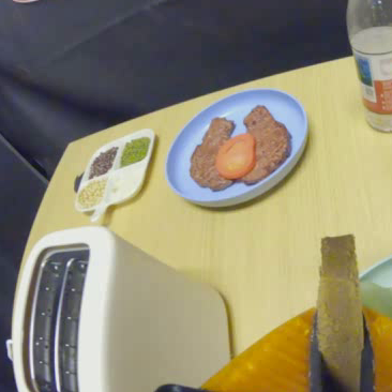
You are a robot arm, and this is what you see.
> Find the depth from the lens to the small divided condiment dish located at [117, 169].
~542 millimeters
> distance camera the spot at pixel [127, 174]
~519 millimeters
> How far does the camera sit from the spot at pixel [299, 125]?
~406 millimeters
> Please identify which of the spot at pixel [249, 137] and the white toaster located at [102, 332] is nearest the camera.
the white toaster located at [102, 332]
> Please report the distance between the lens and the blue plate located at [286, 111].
~439 millimeters
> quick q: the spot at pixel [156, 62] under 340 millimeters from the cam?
no
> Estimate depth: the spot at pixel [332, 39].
~569 millimeters
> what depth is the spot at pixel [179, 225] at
~425 millimeters
